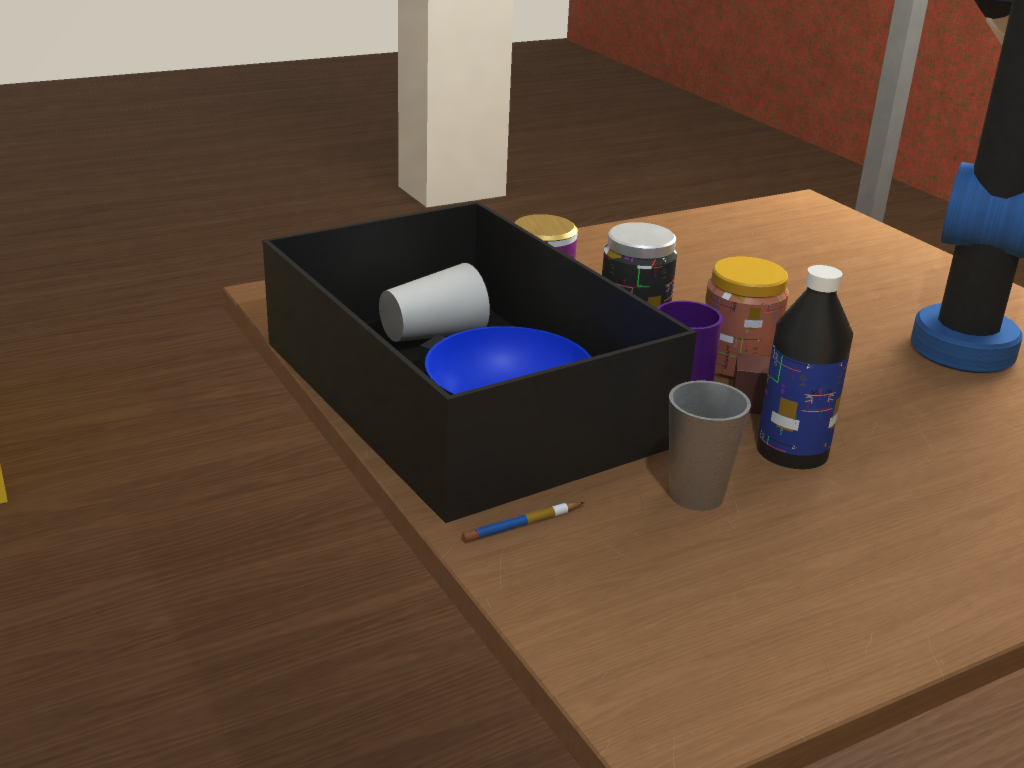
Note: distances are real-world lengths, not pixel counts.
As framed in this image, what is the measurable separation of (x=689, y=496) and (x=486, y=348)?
0.290m

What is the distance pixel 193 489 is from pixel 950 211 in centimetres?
165.5

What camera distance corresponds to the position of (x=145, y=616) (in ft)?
6.727

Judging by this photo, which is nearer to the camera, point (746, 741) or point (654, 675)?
point (746, 741)

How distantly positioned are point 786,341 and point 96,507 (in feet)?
5.537

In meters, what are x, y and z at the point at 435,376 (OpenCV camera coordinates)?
(-0.075, -0.007, 1.152)

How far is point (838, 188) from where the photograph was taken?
13.910 ft

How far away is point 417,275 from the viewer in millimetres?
1334

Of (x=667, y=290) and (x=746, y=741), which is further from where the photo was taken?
(x=667, y=290)

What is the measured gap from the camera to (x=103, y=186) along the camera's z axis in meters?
3.934

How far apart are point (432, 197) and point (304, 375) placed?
2740 mm

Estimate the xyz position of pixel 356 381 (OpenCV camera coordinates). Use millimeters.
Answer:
(-143, -2, 1089)

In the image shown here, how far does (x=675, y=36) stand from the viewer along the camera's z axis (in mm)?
5356

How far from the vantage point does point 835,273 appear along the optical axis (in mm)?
1034

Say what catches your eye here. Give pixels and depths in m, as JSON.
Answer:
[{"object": "pen", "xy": [518, 521], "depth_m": 0.990}, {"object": "jar", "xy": [746, 307], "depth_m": 1.199}]

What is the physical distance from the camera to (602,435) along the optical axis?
105.6cm

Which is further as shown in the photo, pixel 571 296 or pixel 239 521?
pixel 239 521

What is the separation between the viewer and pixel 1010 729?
189.9 cm
